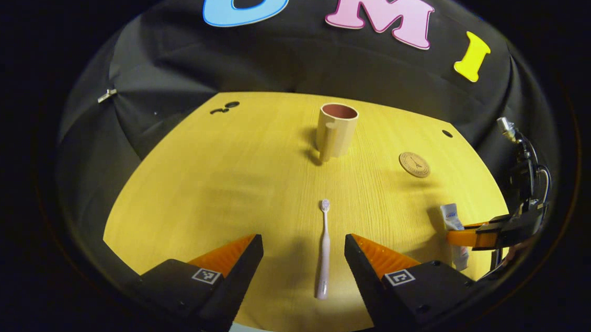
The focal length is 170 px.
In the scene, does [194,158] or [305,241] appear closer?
[305,241]

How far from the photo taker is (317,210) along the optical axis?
0.250 metres

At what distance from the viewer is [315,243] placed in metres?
0.211

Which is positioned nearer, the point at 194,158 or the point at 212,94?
the point at 194,158

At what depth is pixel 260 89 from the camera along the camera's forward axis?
0.567 metres

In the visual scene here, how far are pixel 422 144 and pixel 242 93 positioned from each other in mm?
682

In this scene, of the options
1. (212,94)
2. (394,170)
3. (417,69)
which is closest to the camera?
(394,170)

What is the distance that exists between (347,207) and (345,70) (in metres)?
0.486

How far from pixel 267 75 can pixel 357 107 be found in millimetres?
345

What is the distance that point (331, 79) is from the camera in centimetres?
49.5

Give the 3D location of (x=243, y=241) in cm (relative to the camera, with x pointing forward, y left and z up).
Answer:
(13.1, 4.7, -7.6)

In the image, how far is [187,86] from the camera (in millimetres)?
489

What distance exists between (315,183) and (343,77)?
444mm

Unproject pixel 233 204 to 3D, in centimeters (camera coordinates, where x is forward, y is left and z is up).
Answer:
(25.2, 10.2, -7.1)

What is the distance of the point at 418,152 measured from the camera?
36.0 centimetres

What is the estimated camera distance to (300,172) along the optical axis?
30.7 centimetres

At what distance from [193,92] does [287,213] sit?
25.08 inches

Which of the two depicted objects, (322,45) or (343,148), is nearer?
(343,148)

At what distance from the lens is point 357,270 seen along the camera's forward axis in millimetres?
97

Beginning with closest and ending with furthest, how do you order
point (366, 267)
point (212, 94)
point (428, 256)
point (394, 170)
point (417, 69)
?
point (366, 267) < point (428, 256) < point (394, 170) < point (417, 69) < point (212, 94)

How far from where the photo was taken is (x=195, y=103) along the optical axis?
0.558 m

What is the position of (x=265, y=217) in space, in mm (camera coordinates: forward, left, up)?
(239, 45, -87)

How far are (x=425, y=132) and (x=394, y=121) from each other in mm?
129
